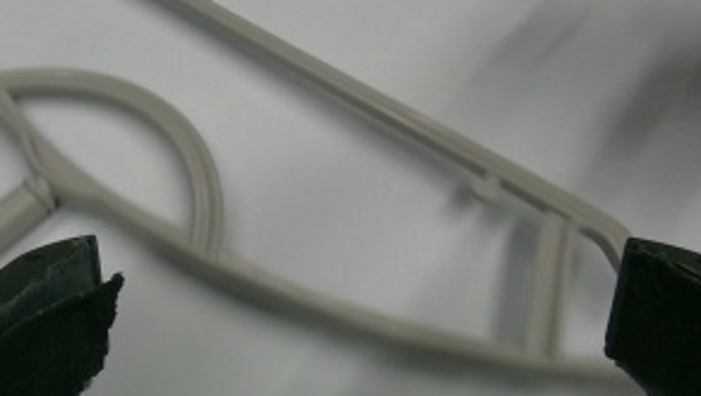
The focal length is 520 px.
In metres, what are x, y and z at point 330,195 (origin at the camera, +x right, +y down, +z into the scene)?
(-0.008, -0.001, 0.199)

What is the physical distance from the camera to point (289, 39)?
24.7cm

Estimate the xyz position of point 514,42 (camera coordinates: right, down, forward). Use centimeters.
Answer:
(7.9, -7.5, 26.2)

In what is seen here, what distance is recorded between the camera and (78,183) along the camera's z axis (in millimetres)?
188

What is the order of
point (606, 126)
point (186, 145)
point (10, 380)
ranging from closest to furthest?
point (10, 380) < point (186, 145) < point (606, 126)

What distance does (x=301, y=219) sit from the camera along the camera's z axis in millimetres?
191

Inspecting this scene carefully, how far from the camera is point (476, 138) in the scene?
8.77 inches

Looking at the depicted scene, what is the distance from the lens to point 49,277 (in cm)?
7.1

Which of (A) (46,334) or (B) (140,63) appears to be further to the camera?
(B) (140,63)

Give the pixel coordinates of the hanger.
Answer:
(342, 85)

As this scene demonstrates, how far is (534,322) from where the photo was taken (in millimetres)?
178

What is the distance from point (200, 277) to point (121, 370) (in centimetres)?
3.9

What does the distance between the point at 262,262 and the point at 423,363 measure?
63mm

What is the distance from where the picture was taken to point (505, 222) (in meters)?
0.200

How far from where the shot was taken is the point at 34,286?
0.068 metres

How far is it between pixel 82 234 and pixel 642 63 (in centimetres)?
26.0

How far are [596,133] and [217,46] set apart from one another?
17.2cm
